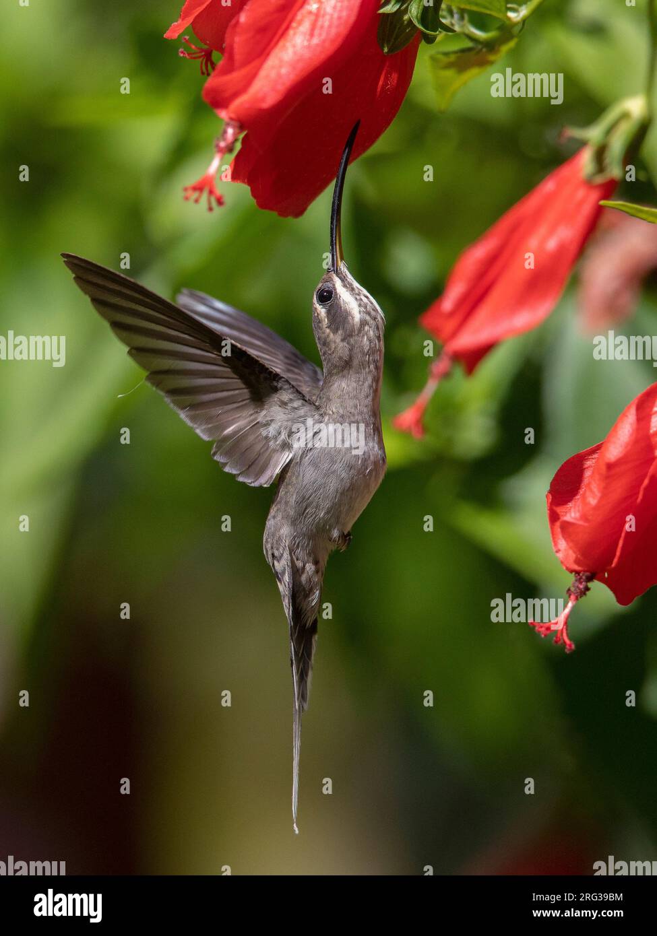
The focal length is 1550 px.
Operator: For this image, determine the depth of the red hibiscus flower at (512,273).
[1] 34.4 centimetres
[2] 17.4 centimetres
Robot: 1
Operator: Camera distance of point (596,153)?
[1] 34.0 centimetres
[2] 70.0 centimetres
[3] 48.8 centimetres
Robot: 1
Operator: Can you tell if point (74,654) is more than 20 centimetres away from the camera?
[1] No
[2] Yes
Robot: 2
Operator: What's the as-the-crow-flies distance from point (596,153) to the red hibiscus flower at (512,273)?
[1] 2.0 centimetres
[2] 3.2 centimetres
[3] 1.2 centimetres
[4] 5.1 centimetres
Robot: 2
